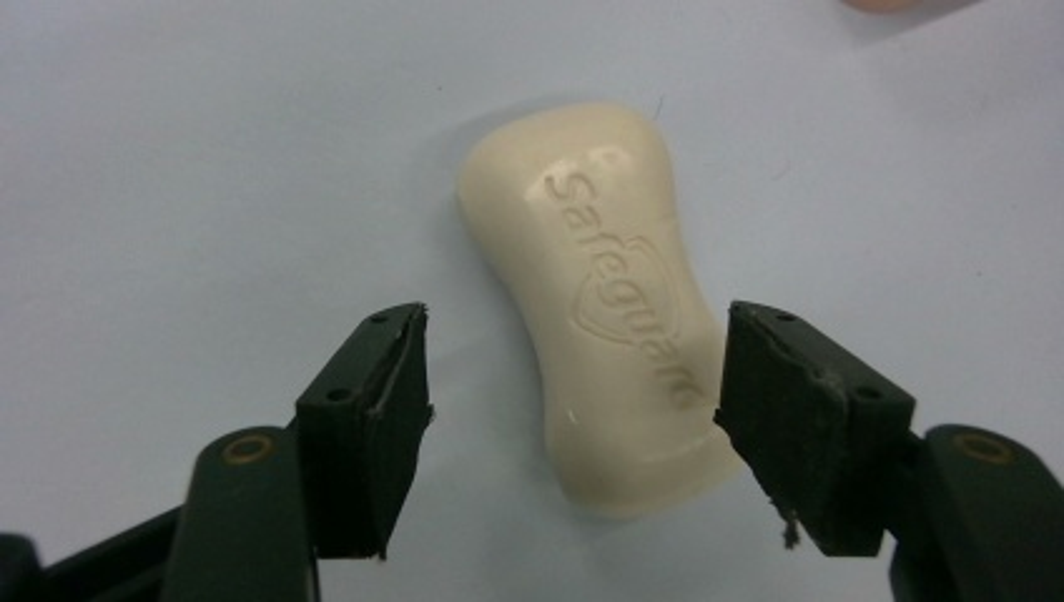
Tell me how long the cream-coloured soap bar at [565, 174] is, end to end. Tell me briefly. 9.4cm end to end.
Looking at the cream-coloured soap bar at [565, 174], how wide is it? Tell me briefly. I'd say 4.1cm.
